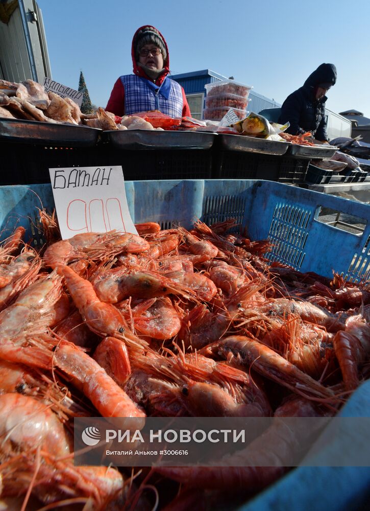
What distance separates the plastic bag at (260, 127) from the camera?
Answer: 124.5 cm.
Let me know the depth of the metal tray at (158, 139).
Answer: 106.0 cm.
